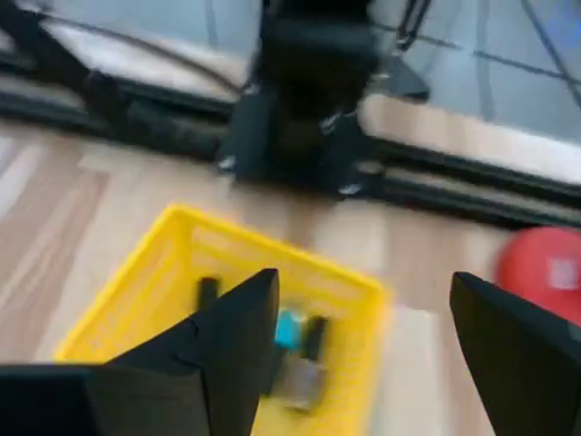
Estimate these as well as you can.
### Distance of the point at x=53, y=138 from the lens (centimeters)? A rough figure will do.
It's about 34cm away.

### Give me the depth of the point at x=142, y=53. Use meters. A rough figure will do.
Around 0.42m.

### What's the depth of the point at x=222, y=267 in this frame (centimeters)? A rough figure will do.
I'd say 27cm.

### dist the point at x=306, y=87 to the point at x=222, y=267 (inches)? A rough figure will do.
I'd say 6in.

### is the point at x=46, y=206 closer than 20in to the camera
yep

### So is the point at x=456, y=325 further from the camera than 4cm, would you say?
yep

